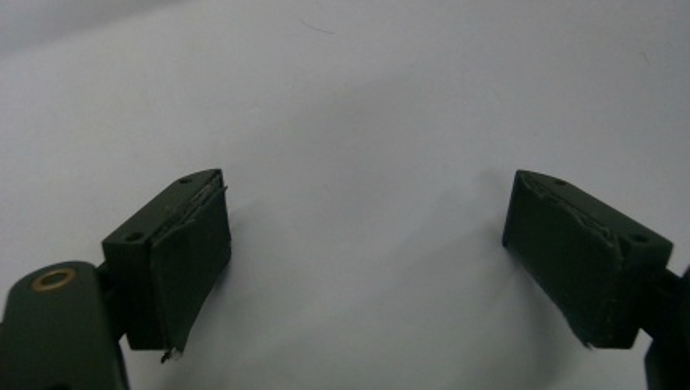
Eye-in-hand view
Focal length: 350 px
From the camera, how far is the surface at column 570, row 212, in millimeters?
71 mm
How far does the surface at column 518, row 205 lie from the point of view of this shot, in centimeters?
8.6 cm
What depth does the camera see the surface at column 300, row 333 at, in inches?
3.7 in
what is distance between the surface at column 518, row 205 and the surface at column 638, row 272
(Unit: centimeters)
2.9 cm
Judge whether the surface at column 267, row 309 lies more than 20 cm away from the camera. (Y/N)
N
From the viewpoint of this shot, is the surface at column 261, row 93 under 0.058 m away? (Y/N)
N
